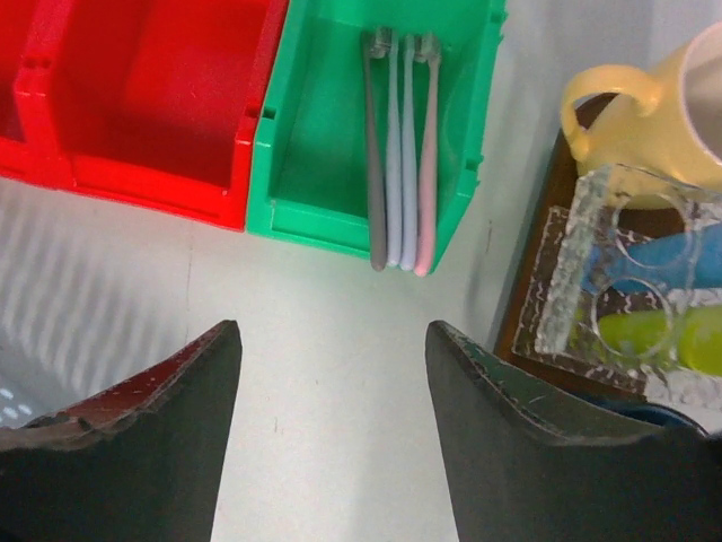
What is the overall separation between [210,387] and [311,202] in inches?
9.23

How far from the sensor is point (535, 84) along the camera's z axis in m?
0.36

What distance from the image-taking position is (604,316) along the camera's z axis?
24.8 cm

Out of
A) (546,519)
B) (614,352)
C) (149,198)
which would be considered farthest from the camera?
(149,198)

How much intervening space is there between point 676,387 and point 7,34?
46.1 centimetres

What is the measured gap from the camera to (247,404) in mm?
314

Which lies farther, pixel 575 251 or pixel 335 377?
pixel 335 377

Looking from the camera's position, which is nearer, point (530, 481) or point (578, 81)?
point (530, 481)

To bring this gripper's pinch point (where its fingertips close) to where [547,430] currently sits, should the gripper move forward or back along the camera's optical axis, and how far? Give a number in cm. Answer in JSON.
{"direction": "back", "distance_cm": 8.2}

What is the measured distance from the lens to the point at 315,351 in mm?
323

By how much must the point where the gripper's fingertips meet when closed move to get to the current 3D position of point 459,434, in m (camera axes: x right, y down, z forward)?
(0.029, 0.015, -0.052)

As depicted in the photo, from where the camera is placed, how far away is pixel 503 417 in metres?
0.08

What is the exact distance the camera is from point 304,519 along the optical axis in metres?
0.31

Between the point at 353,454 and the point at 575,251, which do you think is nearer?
the point at 575,251

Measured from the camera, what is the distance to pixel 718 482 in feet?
0.12

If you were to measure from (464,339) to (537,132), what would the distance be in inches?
11.20

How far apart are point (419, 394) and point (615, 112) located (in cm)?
20.4

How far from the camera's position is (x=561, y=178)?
1.071 feet

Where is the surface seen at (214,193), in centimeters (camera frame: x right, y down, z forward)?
(-8.8, -4.6, 28.6)

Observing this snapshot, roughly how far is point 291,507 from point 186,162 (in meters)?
0.24

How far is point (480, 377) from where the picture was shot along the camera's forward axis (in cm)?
9.7

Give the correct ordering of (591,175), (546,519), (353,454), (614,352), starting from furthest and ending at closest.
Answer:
1. (353,454)
2. (591,175)
3. (614,352)
4. (546,519)

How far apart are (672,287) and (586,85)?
0.353 feet

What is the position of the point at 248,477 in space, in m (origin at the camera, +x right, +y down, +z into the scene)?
(-0.073, 0.133, 0.309)

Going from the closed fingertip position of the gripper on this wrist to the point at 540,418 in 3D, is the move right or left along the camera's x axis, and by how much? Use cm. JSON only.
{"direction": "right", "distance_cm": 3.7}

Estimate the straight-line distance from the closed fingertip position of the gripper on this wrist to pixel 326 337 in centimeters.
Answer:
17.9

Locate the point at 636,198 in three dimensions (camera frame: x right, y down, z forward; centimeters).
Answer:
(13.9, -3.7, 25.3)
